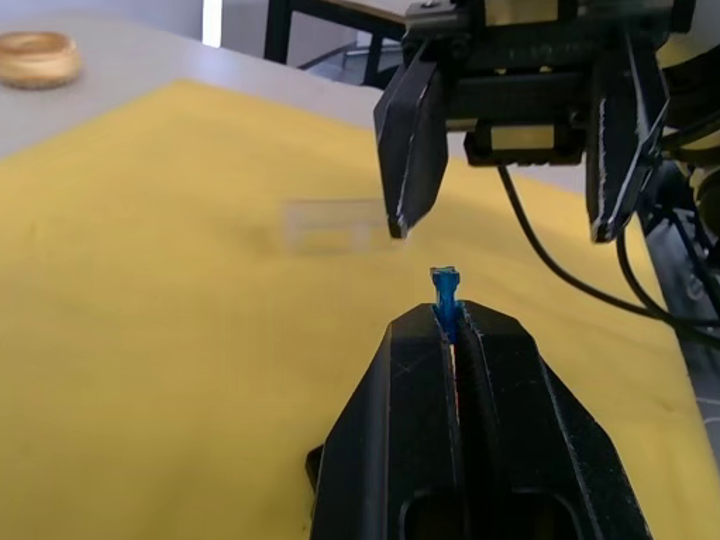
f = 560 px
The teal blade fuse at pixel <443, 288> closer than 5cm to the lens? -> nope
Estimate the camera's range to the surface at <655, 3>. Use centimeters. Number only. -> 14.5
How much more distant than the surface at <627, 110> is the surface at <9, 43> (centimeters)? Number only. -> 41.8
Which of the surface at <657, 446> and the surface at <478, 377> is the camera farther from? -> surface at <657, 446>
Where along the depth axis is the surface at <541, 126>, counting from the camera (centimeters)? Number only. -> 16.7
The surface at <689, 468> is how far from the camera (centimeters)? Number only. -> 29.0
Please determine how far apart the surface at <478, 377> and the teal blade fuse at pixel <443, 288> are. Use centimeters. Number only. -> 2.9
